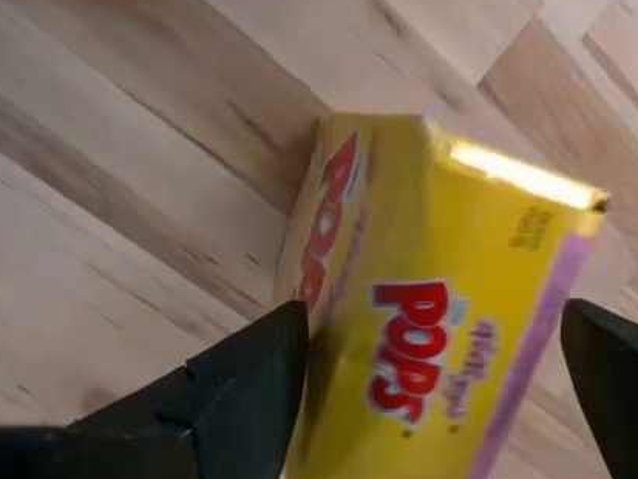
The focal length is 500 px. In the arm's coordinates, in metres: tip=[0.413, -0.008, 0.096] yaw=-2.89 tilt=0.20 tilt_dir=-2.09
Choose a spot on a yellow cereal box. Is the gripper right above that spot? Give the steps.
Yellow cereal box: at (430, 326)
Spot straight below the gripper: (442, 319)
Offset right in the picture: about -0.008 m
Offset up in the picture: about 0.009 m
Picture right, in the arm's axes = (cos(yaw), sin(yaw)) = (cos(-2.89), sin(-2.89)) = (-0.969, -0.249)
Picture up, in the arm's axes = (-sin(yaw), cos(yaw)) = (0.249, -0.969)
Move = offset right * picture right + offset up * picture up = -0.008 * (-0.969, -0.249) + 0.009 * (0.249, -0.969) = (0.010, -0.007) m
New position = tip + move = (0.413, -0.008) + (0.010, -0.007) = (0.423, -0.015) m
Length of the move = sqrt(0.010^2 + (-0.007)^2) = 0.012 m
Lined up (within 0.02 m)? 0.012 < 0.02, so yes
